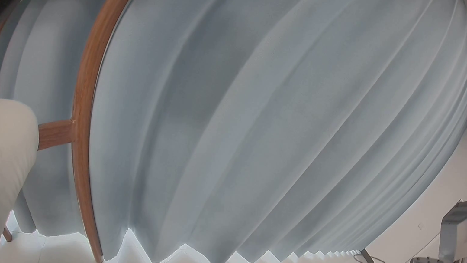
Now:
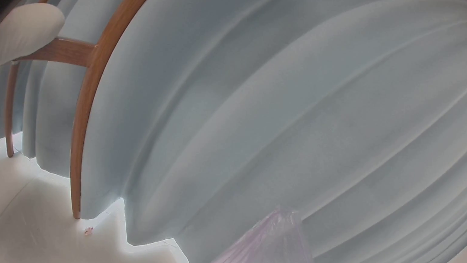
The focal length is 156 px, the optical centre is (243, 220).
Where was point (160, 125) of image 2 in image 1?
[144, 158]
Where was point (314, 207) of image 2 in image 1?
[290, 183]
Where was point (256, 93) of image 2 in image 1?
[222, 119]
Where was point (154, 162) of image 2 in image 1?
[153, 191]
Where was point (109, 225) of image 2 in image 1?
[130, 255]
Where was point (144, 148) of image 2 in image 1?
[136, 181]
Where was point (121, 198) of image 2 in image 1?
[129, 229]
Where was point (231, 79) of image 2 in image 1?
[198, 111]
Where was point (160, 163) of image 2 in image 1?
[160, 190]
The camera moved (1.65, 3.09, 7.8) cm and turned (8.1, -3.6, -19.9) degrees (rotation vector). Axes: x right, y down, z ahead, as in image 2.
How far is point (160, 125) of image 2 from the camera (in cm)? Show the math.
In image 1: (144, 158)
Lens distortion: too large to triangulate
Estimated depth ≈ 26.5 cm
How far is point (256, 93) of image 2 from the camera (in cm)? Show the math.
In image 1: (222, 119)
Lens distortion: too large to triangulate
Estimated depth ≈ 15.9 cm
